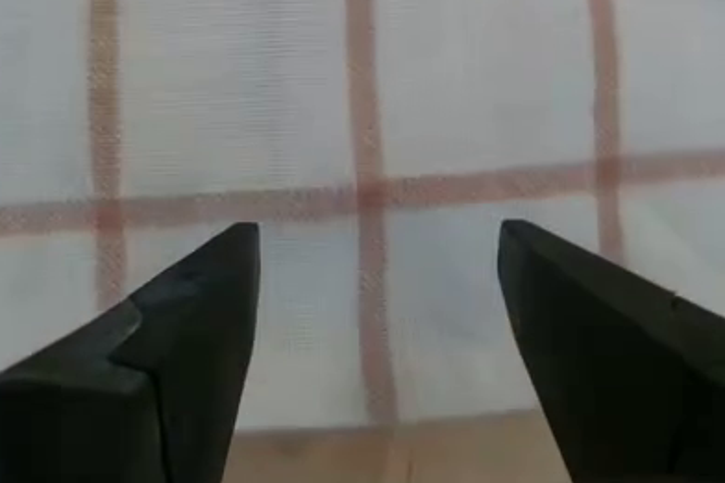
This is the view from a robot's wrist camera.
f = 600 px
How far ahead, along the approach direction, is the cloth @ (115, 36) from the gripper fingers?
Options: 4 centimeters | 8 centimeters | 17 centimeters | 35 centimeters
4 centimeters
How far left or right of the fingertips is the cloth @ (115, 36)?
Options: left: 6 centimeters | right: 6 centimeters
left: 6 centimeters
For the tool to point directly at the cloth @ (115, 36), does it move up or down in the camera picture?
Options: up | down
up
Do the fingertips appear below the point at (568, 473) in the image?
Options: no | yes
no
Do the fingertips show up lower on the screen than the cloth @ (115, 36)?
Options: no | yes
yes
